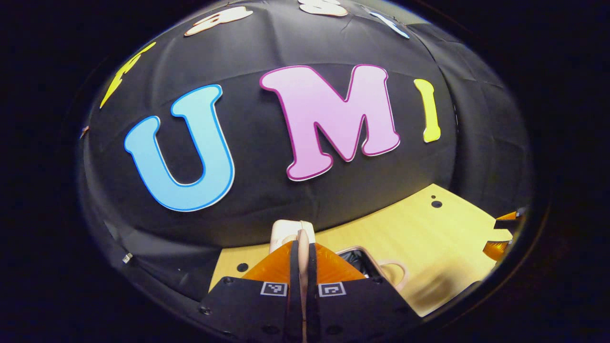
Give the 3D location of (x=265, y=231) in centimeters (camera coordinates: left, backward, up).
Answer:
(14.1, -46.6, -21.1)

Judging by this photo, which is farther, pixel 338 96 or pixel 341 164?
pixel 341 164

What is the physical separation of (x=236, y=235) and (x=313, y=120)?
46.4 centimetres

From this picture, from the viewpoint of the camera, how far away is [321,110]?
31.2 cm

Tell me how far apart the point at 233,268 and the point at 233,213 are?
33.0 centimetres

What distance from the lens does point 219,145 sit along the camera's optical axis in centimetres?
28.2

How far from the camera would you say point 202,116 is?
0.807 feet

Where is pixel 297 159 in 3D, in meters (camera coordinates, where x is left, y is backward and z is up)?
(0.024, -0.344, 0.038)

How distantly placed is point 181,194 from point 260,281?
371mm

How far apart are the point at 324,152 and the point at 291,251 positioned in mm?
282

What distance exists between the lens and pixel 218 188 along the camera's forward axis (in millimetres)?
317

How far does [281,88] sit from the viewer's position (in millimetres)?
273

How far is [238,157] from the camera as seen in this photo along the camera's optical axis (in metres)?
0.309

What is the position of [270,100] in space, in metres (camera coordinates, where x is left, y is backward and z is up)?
(0.078, -0.279, 0.175)

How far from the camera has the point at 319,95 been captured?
29.8cm

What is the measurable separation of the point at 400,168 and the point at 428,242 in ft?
1.059

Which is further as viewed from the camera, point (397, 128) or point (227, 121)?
point (397, 128)

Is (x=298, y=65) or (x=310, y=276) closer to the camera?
(x=310, y=276)

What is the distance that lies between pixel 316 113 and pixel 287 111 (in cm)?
6.5

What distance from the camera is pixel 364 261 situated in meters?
0.359

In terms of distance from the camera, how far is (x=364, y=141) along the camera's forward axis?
1.225 ft

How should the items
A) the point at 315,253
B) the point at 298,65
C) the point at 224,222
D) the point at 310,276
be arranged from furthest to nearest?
the point at 224,222
the point at 298,65
the point at 315,253
the point at 310,276

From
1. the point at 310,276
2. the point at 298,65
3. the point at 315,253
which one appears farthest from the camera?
the point at 298,65
